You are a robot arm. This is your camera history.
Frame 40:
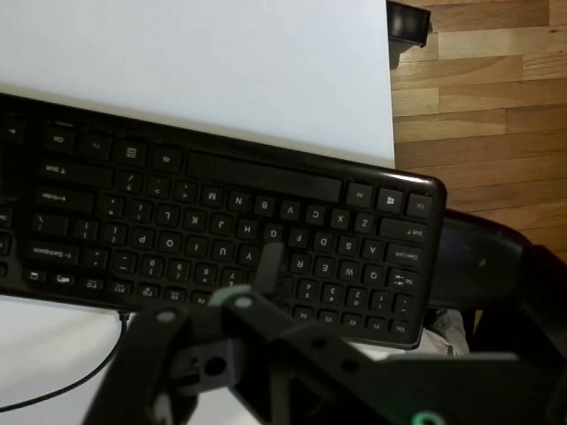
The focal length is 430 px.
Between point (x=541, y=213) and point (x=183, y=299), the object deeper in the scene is point (x=541, y=213).
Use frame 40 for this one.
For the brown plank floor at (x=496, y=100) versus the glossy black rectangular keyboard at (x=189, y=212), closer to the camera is the glossy black rectangular keyboard.
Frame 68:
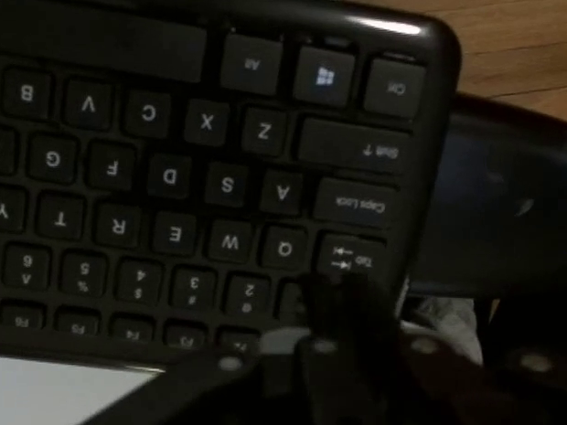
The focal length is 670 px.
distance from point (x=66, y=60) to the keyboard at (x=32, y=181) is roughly 41 mm
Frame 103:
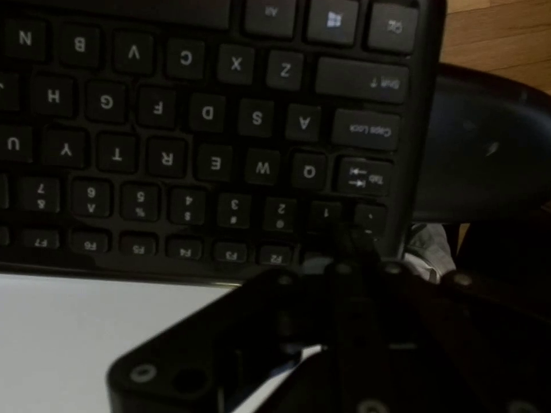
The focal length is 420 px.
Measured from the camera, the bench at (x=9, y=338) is 194 mm away.
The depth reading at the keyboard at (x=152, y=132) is 162 mm.
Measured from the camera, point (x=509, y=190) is 279 mm away.
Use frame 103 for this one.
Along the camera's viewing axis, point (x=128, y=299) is 197 mm out.
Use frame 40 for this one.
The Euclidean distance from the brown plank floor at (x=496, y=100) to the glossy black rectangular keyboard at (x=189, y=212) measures 983 mm.
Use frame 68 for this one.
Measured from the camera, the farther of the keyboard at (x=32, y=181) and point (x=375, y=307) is the keyboard at (x=32, y=181).
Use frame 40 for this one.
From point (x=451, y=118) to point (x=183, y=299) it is 926 mm.
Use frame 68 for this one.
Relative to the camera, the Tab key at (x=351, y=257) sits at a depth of 235 mm.
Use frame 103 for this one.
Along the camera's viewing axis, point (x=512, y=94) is 254 mm out.
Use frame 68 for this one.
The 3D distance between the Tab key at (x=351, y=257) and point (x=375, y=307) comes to 86 mm.
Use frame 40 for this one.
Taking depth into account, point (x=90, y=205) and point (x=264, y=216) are 120 mm apart.
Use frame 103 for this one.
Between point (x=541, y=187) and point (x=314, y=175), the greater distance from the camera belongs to point (x=541, y=187).
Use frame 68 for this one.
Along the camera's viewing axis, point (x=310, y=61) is 216 mm out.
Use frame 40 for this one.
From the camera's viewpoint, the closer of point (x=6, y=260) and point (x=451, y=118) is point (x=6, y=260).
